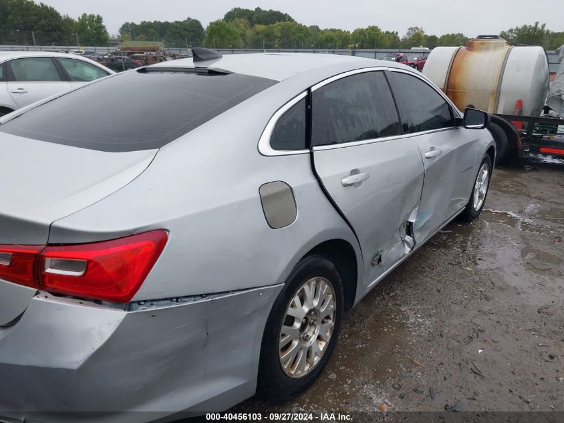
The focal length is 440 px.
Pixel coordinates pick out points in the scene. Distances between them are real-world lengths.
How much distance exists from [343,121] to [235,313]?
4.32 feet

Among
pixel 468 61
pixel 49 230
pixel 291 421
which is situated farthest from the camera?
pixel 468 61

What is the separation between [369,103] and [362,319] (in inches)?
57.0

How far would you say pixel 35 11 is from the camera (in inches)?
2929

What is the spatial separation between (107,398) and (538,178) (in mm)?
7360

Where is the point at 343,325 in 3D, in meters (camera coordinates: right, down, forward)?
(0.41, 0.77, 2.99)

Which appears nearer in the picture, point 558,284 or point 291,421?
point 291,421

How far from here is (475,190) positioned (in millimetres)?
4663

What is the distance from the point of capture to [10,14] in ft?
250

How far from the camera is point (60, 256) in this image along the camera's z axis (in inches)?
55.8

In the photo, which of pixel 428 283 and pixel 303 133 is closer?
pixel 303 133

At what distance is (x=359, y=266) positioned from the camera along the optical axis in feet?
8.30

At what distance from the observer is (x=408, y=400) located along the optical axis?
2333mm

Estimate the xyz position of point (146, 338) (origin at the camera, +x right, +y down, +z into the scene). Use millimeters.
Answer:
(-449, 420, 1470)

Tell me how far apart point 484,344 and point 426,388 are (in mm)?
647

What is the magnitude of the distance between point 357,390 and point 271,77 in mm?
1731

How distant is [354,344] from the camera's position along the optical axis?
279cm

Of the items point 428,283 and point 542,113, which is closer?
point 428,283

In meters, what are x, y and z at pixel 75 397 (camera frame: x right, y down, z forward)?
(-0.66, 0.60, 1.42)

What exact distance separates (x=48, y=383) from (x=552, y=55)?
1700cm

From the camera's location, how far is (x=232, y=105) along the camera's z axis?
6.66 feet

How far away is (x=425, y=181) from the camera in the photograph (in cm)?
318

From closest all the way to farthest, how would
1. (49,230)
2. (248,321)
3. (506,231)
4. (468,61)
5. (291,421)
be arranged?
(49,230) → (248,321) → (291,421) → (506,231) → (468,61)
